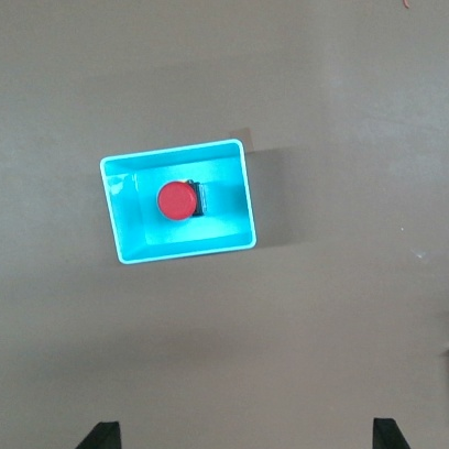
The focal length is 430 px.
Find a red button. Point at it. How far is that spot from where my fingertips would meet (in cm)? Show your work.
Where the fingertips would meet: pixel (249, 430), depth ~ 16.4 cm
Red button: pixel (176, 197), depth ~ 41.7 cm
Ahead = object depth - fingertip depth = 41.7 - 16.4 = 25.3 cm
Right of the fingertips ~ -8.7 cm
Down from the fingertips ~ -13.2 cm
Distance = sqrt(ahead**2 + right**2 + down**2) = sqrt(25.3**2 + (-8.7)**2 + (-13.2)**2) = 29.8 cm
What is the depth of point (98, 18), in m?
0.465
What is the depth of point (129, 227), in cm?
46.3
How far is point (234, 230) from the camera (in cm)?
50.4
